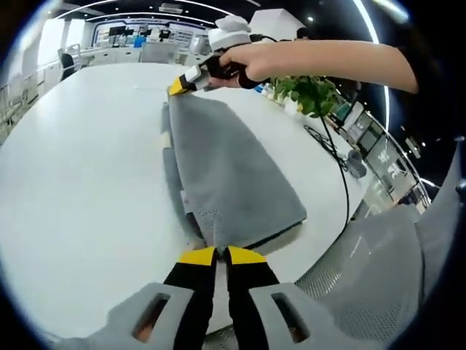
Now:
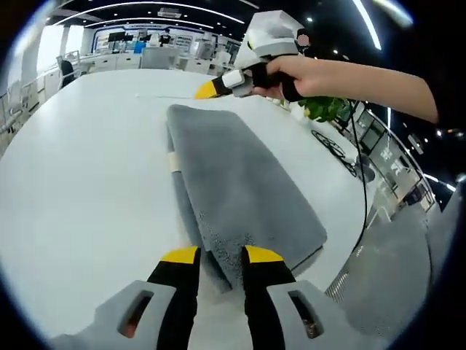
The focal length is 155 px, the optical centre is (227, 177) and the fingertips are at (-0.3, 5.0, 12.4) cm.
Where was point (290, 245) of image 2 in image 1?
[269, 220]
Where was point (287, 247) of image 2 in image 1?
[266, 221]
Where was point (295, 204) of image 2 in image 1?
[277, 183]
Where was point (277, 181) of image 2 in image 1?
[262, 166]
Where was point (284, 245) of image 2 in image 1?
[263, 220]
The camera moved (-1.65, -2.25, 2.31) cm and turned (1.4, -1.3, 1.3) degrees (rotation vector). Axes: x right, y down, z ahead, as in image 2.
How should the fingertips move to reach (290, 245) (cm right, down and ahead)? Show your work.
Same point in image 1: (269, 220)
Lens distortion: too large to triangulate
Depth ≈ 15.6 cm
Right of the camera ≈ 7.3 cm
Down from the camera ≈ 7.8 cm
From the fingertips = (right, down, depth) - fingertips = (7.3, 7.8, 15.6) - (-0.3, 5.0, 12.4) = (7.6, 2.8, 3.2) cm
Between the fingers? no
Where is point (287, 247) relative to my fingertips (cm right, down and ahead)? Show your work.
Same point in image 1: (266, 221)
Lens distortion: too large to triangulate
Depth ≈ 15.3 cm
Right of the camera ≈ 6.7 cm
Down from the camera ≈ 7.9 cm
From the fingertips = (right, down, depth) - fingertips = (6.7, 7.9, 15.3) - (-0.3, 5.0, 12.4) = (7.0, 2.9, 2.9) cm
Between the fingers? no
